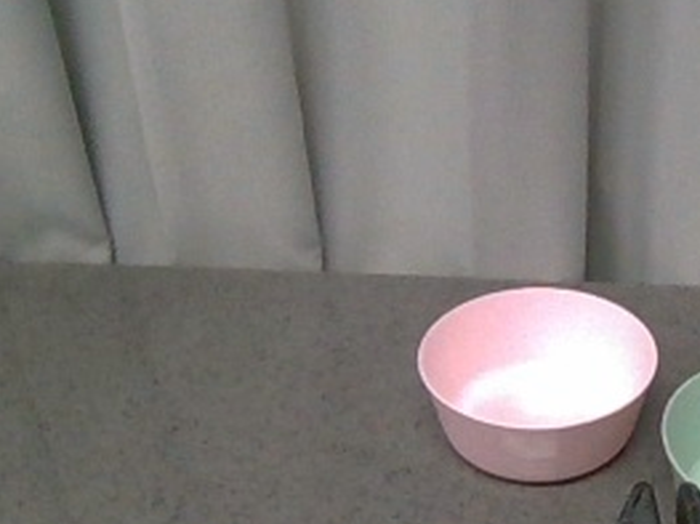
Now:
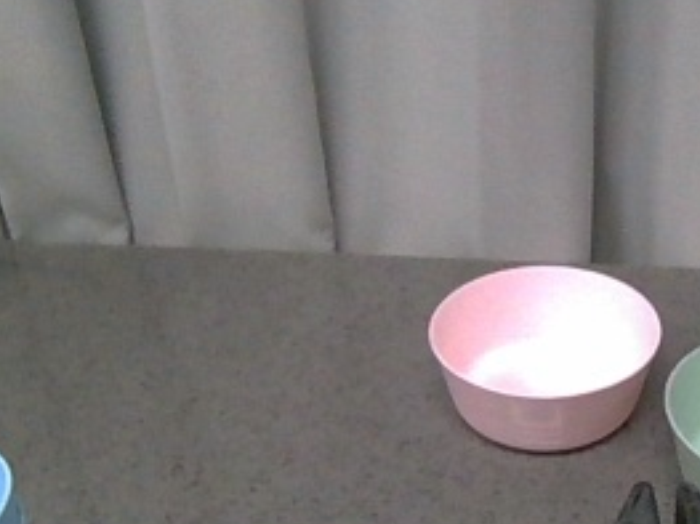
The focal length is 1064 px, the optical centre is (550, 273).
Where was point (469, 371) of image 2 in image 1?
[459, 398]
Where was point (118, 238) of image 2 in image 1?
[99, 256]
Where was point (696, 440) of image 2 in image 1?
[694, 471]
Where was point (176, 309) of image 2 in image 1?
[159, 332]
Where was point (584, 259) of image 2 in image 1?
[578, 278]
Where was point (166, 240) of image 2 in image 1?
[148, 259]
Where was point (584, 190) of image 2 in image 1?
[577, 206]
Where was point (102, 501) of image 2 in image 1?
out of view
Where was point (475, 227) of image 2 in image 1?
[465, 244]
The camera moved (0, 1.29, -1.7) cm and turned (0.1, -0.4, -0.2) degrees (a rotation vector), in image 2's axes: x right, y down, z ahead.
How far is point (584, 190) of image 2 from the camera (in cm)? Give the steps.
In image 1: (577, 206)
Lens distortion: small
Corrected for the turn = (577, 206) rotated by (-0.1, 0.4, 0.2) degrees = (585, 208)
Disparity in y = 208 - 190 = 18 px
Pixels from centre = 208 - 273 = -65 px
Depth = (focal length * move down - pixels from centre * move ahead) / disparity = (1064 * 1.29 - (-65) * (-1.7)) / 18 = (1372.56 - 110.5) / 18 = 1262.06 / 18 = 70.1 cm
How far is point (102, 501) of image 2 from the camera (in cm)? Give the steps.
In image 1: out of view, so can't triangulate
Estimated depth: about 50.7 cm
